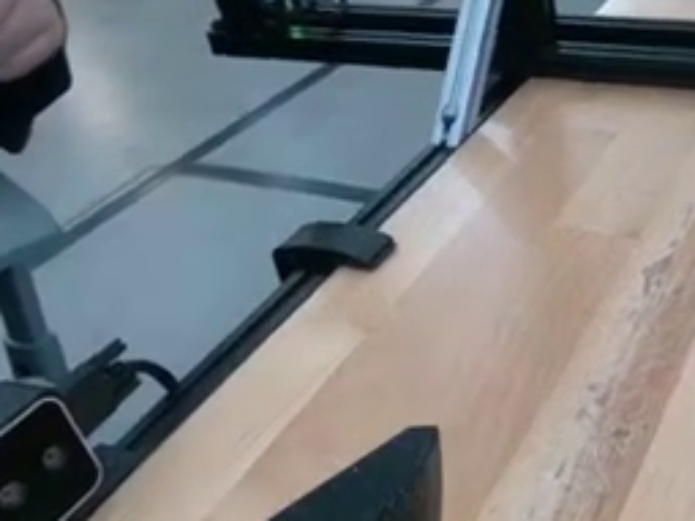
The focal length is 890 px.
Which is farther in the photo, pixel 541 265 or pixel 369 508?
pixel 541 265

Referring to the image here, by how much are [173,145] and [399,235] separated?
232.6 cm

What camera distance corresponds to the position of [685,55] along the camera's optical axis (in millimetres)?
553

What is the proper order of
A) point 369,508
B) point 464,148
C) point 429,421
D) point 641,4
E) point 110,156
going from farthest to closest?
point 110,156 > point 641,4 > point 464,148 > point 429,421 > point 369,508

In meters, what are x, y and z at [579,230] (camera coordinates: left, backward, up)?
(-0.118, -0.440, 0.016)

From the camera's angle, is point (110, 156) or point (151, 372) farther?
point (110, 156)

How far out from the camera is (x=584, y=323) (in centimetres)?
37.5

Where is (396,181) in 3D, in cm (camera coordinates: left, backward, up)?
(-3.0, -52.1, 4.6)

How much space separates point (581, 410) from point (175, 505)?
0.16 m

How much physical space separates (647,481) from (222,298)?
66.93 inches

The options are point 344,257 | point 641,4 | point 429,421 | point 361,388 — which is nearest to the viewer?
point 429,421

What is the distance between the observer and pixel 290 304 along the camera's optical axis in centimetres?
43.7

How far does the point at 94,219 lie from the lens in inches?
94.21

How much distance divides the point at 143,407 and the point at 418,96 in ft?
7.77

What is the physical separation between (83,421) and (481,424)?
146mm

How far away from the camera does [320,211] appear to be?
2.20 m

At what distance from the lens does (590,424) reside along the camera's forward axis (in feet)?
1.06

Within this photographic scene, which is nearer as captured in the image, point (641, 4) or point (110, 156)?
point (641, 4)

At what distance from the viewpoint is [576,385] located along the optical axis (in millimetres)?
345

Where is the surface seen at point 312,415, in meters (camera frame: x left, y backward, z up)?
(0.013, -0.366, -0.063)

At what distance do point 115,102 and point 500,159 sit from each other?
2.73 m

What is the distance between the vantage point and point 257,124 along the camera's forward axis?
274.2cm

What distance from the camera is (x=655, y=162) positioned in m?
0.48
